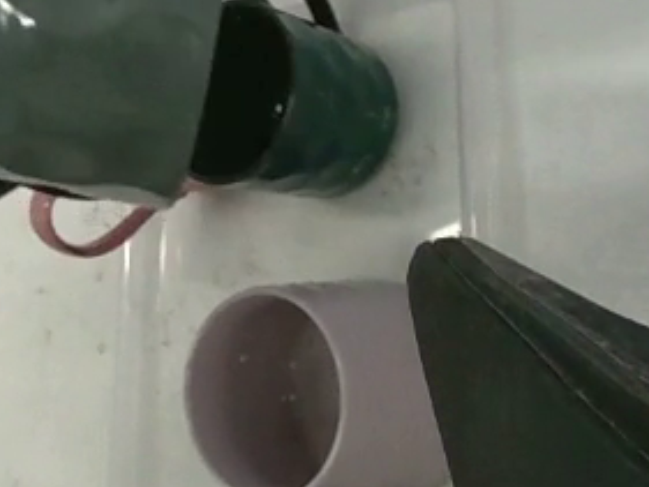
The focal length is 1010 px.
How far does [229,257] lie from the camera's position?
0.572m

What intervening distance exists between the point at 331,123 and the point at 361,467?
0.148 meters

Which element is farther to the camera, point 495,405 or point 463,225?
point 463,225

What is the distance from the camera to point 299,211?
54.1 centimetres

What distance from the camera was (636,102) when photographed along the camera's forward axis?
43.5 cm

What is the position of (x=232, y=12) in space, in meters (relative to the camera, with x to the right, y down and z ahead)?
(-0.043, -0.109, 0.465)

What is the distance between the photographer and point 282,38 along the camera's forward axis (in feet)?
1.449

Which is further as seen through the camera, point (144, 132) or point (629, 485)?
point (144, 132)

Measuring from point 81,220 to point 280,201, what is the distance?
175 mm

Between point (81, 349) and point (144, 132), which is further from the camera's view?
point (81, 349)

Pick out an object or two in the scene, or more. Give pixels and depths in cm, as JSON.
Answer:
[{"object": "grey mug", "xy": [35, 47], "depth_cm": 22.1}]

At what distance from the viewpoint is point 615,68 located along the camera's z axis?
0.441 meters

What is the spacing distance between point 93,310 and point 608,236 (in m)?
0.337

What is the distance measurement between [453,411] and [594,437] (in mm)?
41

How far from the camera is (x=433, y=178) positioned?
491mm

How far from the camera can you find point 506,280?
0.124m

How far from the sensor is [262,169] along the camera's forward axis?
446 millimetres

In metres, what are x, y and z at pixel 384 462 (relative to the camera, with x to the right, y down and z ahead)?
(0.022, 0.087, 0.428)
